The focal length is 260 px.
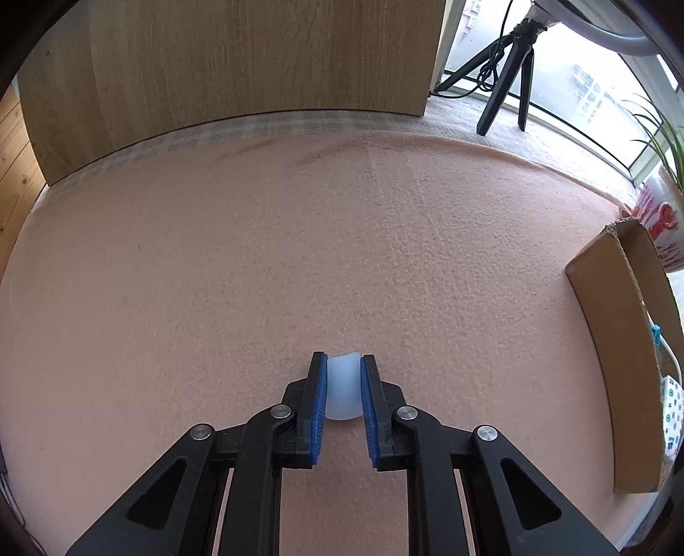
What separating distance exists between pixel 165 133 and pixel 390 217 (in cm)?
27.1

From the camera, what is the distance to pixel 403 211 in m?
0.17

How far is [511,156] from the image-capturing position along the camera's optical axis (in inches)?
8.91

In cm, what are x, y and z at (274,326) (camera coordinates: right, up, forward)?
(-3.6, -1.8, 13.4)

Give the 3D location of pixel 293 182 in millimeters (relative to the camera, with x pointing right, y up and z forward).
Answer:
(-36, 78, 176)

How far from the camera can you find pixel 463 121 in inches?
10.20

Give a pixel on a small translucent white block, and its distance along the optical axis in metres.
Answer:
(343,391), 0.113 metres

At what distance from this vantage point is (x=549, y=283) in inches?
6.44

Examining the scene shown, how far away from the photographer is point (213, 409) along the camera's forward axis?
0.11m

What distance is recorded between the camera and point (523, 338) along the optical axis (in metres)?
0.14

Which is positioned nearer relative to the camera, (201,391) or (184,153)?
(201,391)

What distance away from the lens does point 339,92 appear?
216 millimetres

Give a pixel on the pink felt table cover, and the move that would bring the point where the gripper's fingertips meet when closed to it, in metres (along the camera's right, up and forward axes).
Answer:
(299, 257), offset (-0.025, 0.055, 0.021)

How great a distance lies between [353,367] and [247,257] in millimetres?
89

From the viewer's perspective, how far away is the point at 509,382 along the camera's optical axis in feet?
0.43

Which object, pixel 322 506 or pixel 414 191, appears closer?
pixel 322 506

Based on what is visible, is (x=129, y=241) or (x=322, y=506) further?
(x=129, y=241)

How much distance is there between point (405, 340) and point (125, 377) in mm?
167

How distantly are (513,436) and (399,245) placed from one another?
0.14 metres
